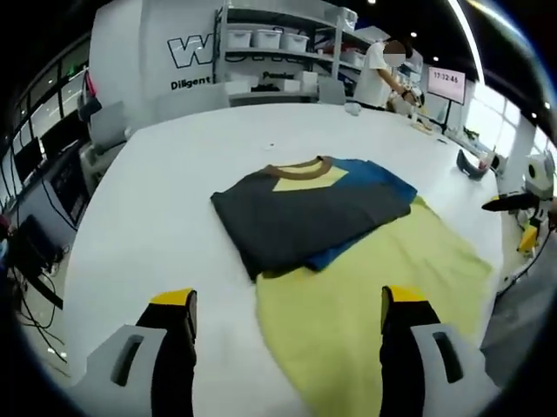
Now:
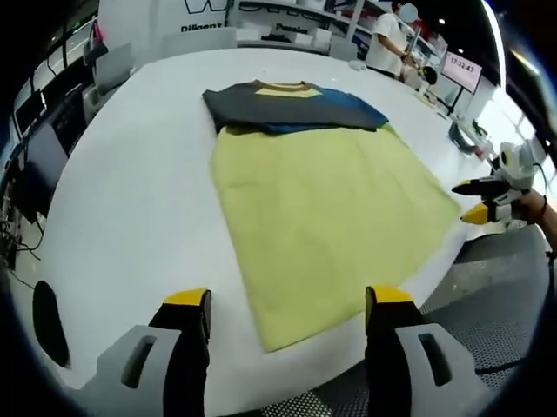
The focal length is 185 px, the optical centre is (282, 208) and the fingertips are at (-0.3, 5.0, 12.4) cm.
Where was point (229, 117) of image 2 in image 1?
[259, 253]
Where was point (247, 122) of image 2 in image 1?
[284, 262]
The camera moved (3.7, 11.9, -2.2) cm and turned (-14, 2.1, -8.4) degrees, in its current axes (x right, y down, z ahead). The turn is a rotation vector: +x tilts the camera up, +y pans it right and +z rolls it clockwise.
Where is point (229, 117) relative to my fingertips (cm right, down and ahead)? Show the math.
Match in image 1: (259, 253)
Lens distortion: too large to triangulate
Depth by eye ≈ 22.6 cm
Right of the camera ≈ -7.4 cm
Down from the camera ≈ -12.5 cm
From the fingertips = (right, down, depth) − fingertips = (-7.4, -12.5, 22.6) − (-0.3, 5.0, 12.4) = (-7.1, -17.5, 10.2) cm
Between the fingers? no
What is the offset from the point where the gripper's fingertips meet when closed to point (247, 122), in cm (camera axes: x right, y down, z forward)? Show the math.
Match in image 1: (284, 262)
Lens distortion: too large to triangulate
Depth by eye ≈ 22.0 cm
Right of the camera ≈ -4.6 cm
Down from the camera ≈ -11.2 cm
From the fingertips = (right, down, depth) − fingertips = (-4.6, -11.2, 22.0) − (-0.3, 5.0, 12.4) = (-4.3, -16.2, 9.6) cm
Between the fingers? no
